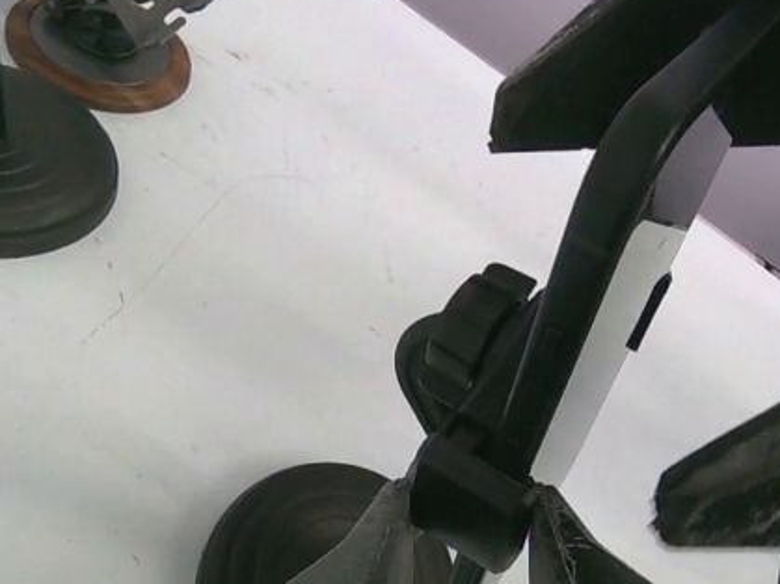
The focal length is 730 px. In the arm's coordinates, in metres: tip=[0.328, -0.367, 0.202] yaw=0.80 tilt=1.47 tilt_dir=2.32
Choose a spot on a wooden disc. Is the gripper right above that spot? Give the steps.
Wooden disc: at (97, 93)
Spot straight below the gripper: (474, 482)
Offset right in the image ≈ -0.142 m
Offset up in the image ≈ 0.283 m
Image right, in the arm's axes = (cos(yaw), sin(yaw)) = (cos(0.80), sin(0.80)) = (0.697, 0.717)
Image up, in the arm's axes = (-sin(yaw), cos(yaw)) = (-0.717, 0.697)
Move = offset right × image right + offset up × image up = -0.142 × (0.697, 0.717) + 0.283 × (-0.717, 0.697) = (-0.302, 0.095) m
Goal = tip + move = (0.328, -0.367) + (-0.302, 0.095) = (0.026, -0.272) m
Length of the move = √((-0.302)² + 0.095²) = 0.317 m
Lined up (within 0.02 m)? 0.317 ≥ 0.02, so no
